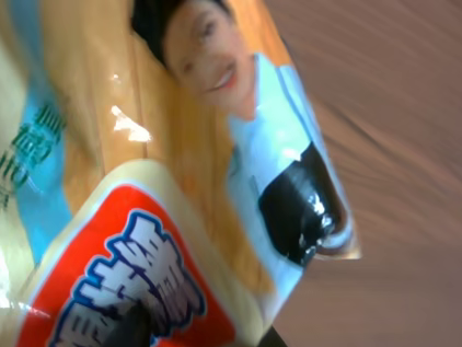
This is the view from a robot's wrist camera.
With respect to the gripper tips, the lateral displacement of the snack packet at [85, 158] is 3 centimeters left.
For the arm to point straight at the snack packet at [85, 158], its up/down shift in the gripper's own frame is 4 centimeters up.
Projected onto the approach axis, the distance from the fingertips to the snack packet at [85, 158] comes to 3 centimeters.
